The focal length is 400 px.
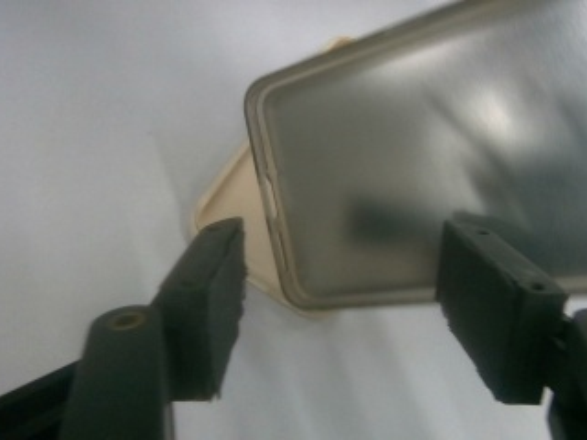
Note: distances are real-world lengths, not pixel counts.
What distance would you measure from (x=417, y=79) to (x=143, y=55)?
16.1cm

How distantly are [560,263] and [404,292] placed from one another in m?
0.043

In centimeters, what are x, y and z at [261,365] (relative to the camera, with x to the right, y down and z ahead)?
(-1.3, 6.2, 16.9)

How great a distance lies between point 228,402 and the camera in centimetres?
16.0

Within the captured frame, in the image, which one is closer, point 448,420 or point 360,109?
point 360,109

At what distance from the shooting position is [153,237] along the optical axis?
0.178 metres

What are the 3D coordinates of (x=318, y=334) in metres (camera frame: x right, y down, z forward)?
(0.011, 0.052, 0.181)

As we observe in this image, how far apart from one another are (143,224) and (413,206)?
120 millimetres

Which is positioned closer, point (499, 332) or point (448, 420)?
point (499, 332)

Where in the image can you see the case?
(470, 165)

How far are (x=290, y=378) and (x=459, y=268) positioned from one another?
0.345 feet

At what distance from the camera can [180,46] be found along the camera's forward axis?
222 mm

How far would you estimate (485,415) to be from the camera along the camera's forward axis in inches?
7.37

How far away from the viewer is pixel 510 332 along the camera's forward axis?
0.230ft

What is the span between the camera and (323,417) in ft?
0.550

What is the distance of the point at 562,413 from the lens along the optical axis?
64mm

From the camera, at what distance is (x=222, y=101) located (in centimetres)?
21.6
